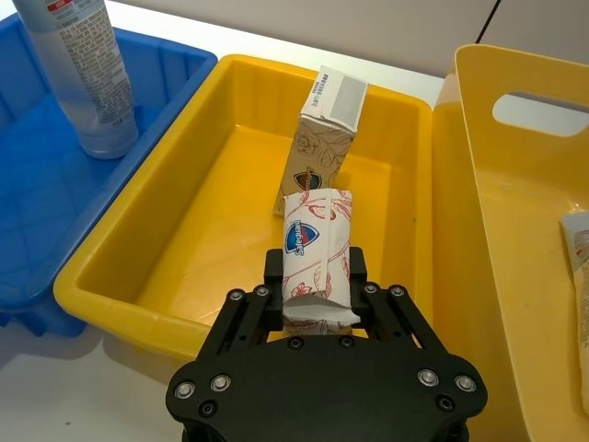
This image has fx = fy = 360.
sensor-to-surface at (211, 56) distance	29.4 cm
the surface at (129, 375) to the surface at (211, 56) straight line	24.1 cm
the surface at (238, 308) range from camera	14.4 cm
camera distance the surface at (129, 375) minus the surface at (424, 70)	-25.5 cm
